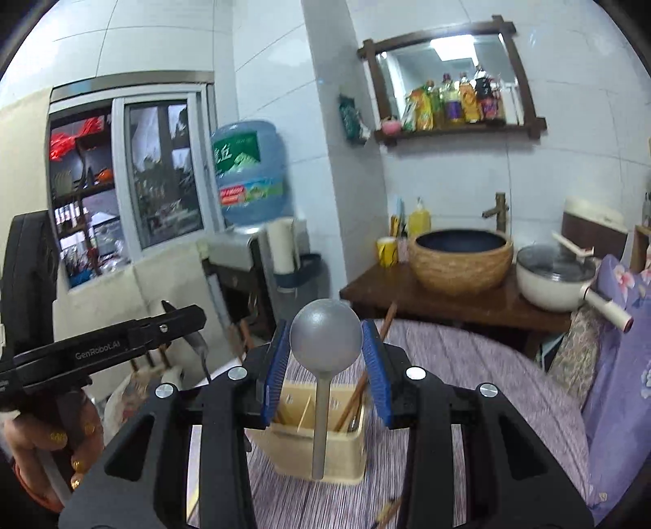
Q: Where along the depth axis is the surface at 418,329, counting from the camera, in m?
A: 0.583 meters, roughly.
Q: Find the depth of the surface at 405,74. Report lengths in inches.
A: Looks like 33.8 inches.
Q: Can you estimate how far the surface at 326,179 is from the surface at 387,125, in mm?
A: About 392 millimeters apart.
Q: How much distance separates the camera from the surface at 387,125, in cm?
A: I'd estimate 92.3 centimeters.
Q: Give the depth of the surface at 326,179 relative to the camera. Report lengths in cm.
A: Close to 84.8 centimeters.
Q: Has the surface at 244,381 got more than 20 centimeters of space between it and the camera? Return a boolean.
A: False
